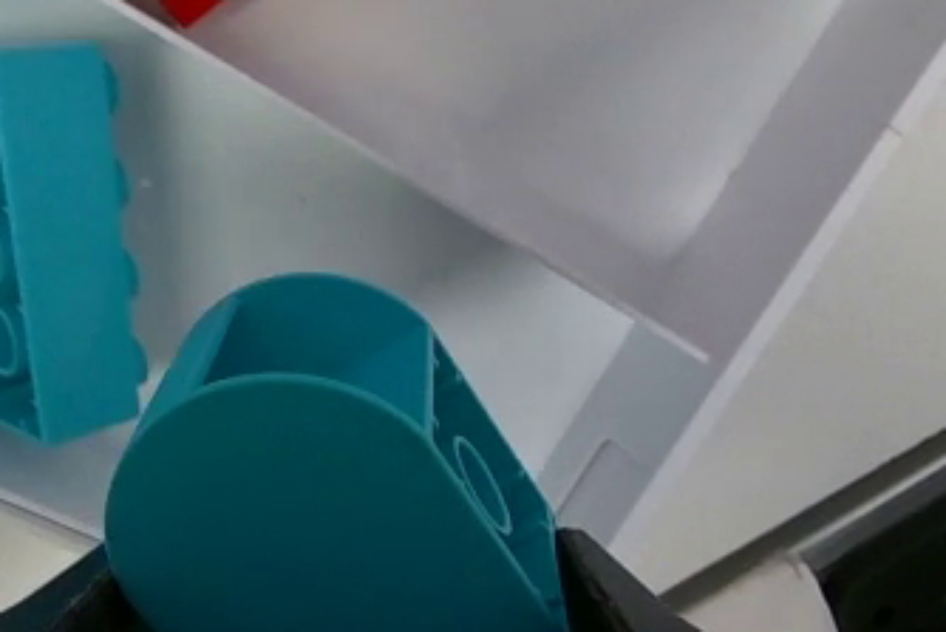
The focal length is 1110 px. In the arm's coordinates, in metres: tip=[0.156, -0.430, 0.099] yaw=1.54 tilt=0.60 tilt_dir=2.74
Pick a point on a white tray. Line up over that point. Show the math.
White tray: pixel (650, 41)
Spot straight below the gripper: (359, 541)
Offset right in the picture ≈ 0.073 m
Offset up in the picture ≈ 0.064 m
Picture right, in the arm's axes = (cos(yaw), sin(yaw)) = (cos(1.54), sin(1.54)) = (0.031, 1.000)
Picture up, in the arm's axes = (-sin(yaw), cos(yaw)) = (-1.000, 0.031)
Move = offset right × picture right + offset up × picture up = 0.073 × (0.031, 1.000) + 0.064 × (-1.000, 0.031) = (-0.062, 0.075) m
New position = tip + move = (0.156, -0.430) + (-0.062, 0.075) = (0.094, -0.355) m
Distance to move = √((-0.062)² + 0.075²) = 0.097 m
Already lined up (within 0.02 m)? 0.097 ≥ 0.02, so no
